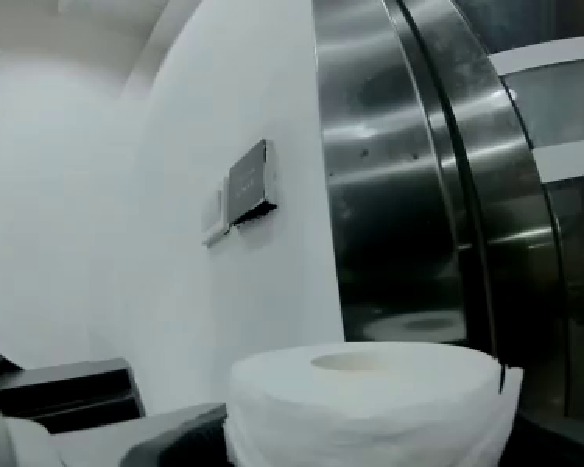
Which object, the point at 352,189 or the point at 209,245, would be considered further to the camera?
the point at 209,245

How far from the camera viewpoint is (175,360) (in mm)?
504

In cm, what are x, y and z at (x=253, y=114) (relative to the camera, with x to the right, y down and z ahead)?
(-6.5, -18.4, 37.5)

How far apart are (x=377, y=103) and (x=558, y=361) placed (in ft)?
1.10

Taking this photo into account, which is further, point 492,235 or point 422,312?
point 492,235

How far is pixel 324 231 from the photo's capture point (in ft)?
0.72

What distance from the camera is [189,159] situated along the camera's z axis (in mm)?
549

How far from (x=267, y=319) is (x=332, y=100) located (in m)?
0.23

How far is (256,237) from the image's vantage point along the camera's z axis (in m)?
0.31

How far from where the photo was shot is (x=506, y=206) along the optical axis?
221 mm

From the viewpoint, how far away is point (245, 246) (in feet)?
1.06

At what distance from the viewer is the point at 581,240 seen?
149 mm

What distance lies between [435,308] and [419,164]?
7.9 centimetres

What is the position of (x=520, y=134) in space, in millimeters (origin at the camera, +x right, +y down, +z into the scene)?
(287, -158, 222)

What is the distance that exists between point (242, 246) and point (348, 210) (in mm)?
211

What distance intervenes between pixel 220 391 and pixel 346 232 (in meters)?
0.36

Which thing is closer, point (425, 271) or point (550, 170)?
point (425, 271)

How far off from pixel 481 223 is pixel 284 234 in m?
0.25

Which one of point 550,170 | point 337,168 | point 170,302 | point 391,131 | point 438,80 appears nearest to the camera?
point 391,131

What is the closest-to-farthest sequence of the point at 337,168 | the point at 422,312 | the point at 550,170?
the point at 422,312, the point at 337,168, the point at 550,170

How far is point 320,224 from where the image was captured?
8.93 inches

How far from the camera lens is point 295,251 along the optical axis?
25.0 centimetres

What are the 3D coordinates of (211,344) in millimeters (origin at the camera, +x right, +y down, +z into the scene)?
(-143, 176, 372)
